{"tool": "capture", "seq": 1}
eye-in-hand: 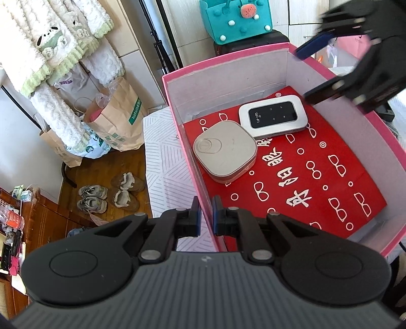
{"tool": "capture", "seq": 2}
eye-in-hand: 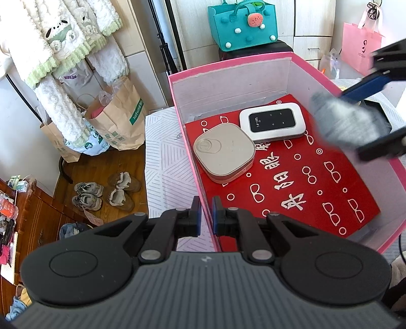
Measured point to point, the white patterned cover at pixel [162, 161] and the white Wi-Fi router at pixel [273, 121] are 177 mm apart.
